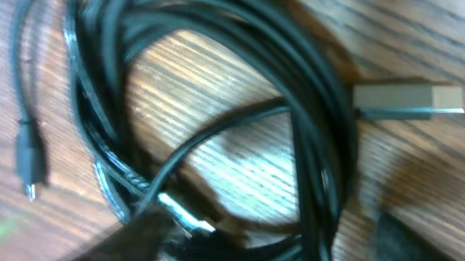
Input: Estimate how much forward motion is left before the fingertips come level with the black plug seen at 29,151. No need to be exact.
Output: Around 51 millimetres forward.
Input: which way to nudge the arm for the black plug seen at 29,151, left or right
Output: That's left.
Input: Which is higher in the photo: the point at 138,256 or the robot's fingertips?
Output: In the photo, the robot's fingertips appear higher than the point at 138,256.
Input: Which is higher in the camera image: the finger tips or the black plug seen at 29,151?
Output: The black plug seen at 29,151 is higher in the camera image.
